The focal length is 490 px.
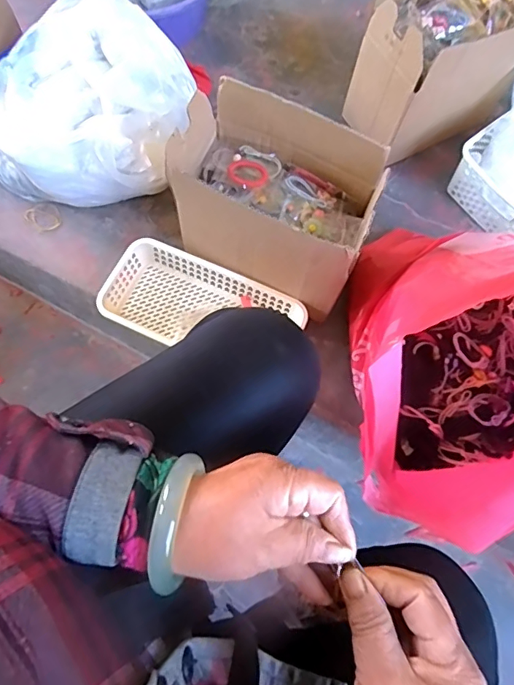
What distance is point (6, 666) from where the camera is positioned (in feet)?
0.642

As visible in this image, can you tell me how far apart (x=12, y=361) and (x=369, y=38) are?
785 millimetres

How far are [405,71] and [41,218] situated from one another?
0.579 m

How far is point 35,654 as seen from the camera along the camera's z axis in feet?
0.675

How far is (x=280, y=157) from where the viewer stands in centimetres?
60.8

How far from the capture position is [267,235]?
0.525 m

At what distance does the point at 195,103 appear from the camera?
1.779ft

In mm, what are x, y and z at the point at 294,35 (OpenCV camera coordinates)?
(70, -588, 875)

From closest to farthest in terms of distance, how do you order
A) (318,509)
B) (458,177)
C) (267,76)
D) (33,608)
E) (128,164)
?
(33,608), (318,509), (128,164), (458,177), (267,76)

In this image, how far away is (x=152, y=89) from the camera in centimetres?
68.3

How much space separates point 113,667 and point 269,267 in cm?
45.5

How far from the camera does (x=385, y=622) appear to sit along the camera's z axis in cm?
28.0

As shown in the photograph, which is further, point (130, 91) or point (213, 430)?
point (130, 91)

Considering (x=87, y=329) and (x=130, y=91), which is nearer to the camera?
(x=130, y=91)

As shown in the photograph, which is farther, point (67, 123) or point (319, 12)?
point (319, 12)

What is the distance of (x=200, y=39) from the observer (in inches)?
33.72

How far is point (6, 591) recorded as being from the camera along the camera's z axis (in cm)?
21.7

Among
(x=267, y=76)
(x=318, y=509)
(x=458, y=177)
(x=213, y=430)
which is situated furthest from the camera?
(x=267, y=76)

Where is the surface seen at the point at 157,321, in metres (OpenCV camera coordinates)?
(-0.146, -0.034, 0.697)

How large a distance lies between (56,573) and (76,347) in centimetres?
66.6

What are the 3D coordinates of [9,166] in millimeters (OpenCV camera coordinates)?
(-373, -268, 697)

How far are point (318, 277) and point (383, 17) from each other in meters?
0.383

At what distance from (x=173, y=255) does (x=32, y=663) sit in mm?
534
